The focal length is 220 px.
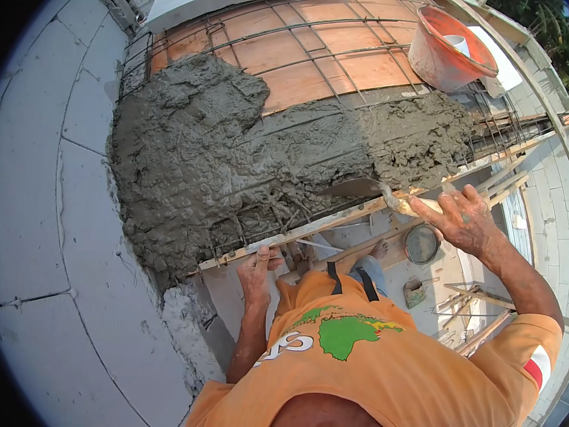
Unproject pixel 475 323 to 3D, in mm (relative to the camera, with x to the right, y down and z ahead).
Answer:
(4407, 2640, 3143)

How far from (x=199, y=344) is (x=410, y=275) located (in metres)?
3.713

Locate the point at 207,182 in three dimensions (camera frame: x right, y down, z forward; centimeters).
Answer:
(-15.1, -6.1, 40.6)

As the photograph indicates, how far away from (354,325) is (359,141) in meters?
0.326

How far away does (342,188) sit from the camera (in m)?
0.407

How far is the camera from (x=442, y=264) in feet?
10.159

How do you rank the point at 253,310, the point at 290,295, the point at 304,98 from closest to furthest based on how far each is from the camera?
the point at 253,310
the point at 304,98
the point at 290,295

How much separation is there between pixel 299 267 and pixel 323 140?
108.1 cm

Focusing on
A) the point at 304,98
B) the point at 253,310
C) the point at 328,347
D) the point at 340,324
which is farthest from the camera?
the point at 304,98

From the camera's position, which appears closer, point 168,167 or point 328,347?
point 328,347

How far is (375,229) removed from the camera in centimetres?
313.0

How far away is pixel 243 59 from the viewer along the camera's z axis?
0.443 m

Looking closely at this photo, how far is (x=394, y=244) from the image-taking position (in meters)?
1.259

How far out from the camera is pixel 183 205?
0.407 m

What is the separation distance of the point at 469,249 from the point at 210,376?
0.573 m

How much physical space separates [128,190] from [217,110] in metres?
0.270

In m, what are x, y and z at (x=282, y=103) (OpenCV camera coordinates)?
(-0.008, -0.235, 0.425)

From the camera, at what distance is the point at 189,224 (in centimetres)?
41.4

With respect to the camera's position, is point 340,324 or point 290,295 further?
point 290,295

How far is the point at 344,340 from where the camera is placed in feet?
0.782

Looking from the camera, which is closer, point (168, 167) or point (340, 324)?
point (340, 324)

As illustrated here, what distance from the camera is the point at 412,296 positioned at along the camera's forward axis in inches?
113.88

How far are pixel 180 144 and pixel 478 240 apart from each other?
561 millimetres
